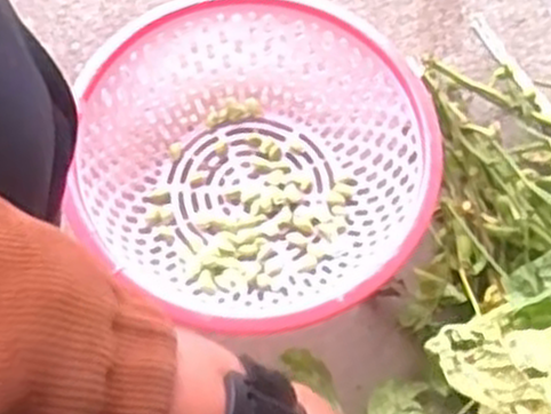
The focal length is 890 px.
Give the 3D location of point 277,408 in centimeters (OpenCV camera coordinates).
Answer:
(0.1, 7.0, 31.2)

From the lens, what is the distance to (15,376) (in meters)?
0.264

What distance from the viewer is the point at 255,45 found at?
2.518ft

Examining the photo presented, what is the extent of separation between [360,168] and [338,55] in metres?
0.096

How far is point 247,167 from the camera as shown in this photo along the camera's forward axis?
755mm

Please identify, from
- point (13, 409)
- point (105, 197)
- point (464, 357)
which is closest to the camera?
point (13, 409)

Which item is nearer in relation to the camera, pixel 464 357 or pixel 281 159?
pixel 464 357

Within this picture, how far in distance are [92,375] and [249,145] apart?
0.496m

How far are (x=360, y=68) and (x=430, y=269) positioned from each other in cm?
17.7

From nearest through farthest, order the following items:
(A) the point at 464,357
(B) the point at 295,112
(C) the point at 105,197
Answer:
1. (A) the point at 464,357
2. (C) the point at 105,197
3. (B) the point at 295,112

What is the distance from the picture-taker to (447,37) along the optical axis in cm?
82.3

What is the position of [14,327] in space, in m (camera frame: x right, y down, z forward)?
(-0.079, 0.036, 0.270)

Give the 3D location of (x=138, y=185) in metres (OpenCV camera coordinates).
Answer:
(-0.114, -0.018, 0.745)

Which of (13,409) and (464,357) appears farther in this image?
(464,357)

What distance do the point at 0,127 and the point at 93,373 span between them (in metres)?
0.123

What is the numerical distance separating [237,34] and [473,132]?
0.221 meters

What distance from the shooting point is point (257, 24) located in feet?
2.542

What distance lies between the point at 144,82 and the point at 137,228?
0.122m

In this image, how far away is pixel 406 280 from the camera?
27.72 inches

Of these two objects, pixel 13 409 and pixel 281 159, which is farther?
pixel 281 159

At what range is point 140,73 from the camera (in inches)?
29.12

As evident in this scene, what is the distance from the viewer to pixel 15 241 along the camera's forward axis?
293mm

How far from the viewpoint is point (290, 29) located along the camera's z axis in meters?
0.729
